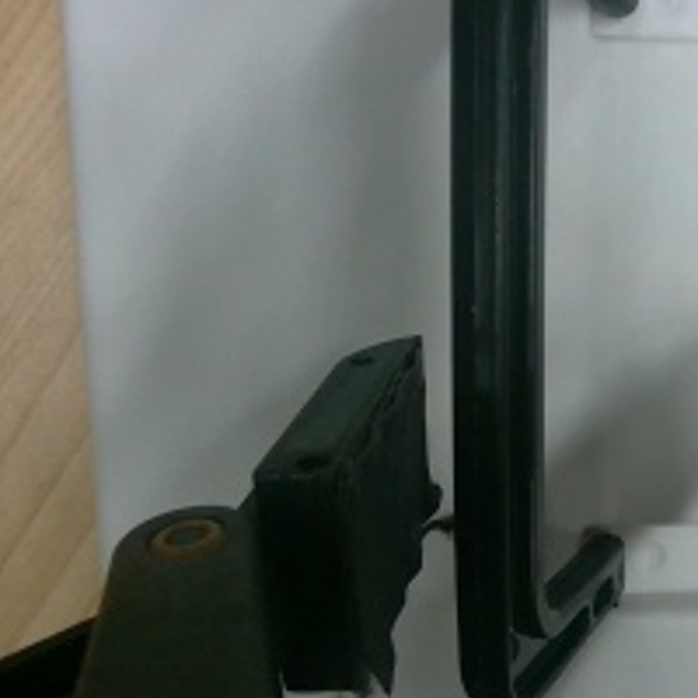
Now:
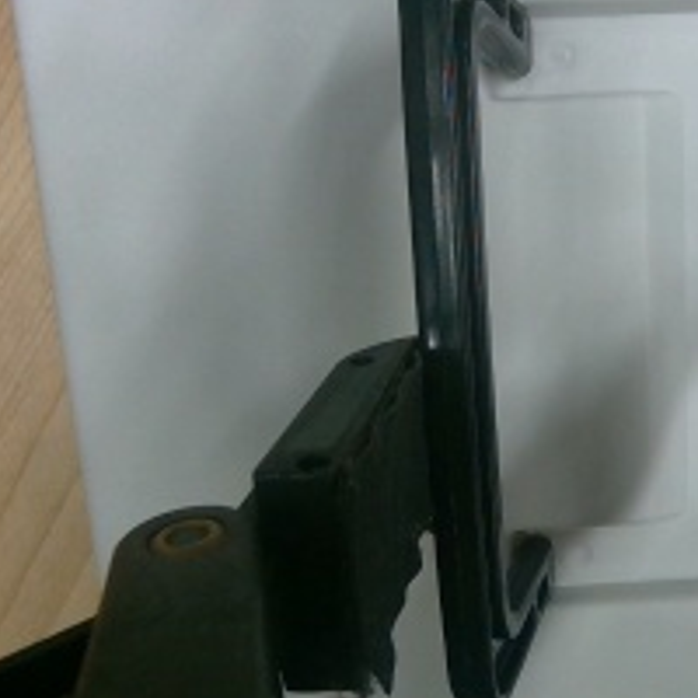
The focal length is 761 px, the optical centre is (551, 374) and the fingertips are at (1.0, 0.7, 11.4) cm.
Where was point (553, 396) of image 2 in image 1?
[622, 381]
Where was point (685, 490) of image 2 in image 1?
out of view
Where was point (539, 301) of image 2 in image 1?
[617, 275]
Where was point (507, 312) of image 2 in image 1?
[572, 287]
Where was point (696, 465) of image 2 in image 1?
out of view
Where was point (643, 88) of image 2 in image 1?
out of view
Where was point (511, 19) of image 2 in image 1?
out of view
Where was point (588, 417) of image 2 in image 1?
[660, 406]
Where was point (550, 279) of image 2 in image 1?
[636, 249]
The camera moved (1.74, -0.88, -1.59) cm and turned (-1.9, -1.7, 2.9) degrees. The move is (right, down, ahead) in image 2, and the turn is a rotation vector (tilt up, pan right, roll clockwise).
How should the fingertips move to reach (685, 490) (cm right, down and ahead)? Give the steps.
Same point in image 1: out of view, so can't triangulate
Depth by eye ≈ 14.8 cm
Right of the camera = (x - centre x) * depth / focal length = (685 - 551) * 14.8 / 761 = 2.6 cm
Down from the camera = (y - centre y) * depth / focal length = (490 - 374) * 14.8 / 761 = 2.3 cm
From the fingertips = (right, down, depth) - fingertips = (2.6, 2.3, 14.8) - (1.0, 0.7, 11.4) = (1.6, 1.6, 3.4) cm
Between the fingers? no
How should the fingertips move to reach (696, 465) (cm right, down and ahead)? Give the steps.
Same point in image 1: out of view, so can't triangulate
Depth by eye ≈ 14.7 cm
Right of the camera = (x - centre x) * depth / focal length = (696 - 551) * 14.7 / 761 = 2.8 cm
Down from the camera = (y - centre y) * depth / focal length = (465 - 374) * 14.7 / 761 = 1.8 cm
From the fingertips = (right, down, depth) - fingertips = (2.8, 1.8, 14.7) - (1.0, 0.7, 11.4) = (1.8, 1.1, 3.3) cm
Between the fingers? no
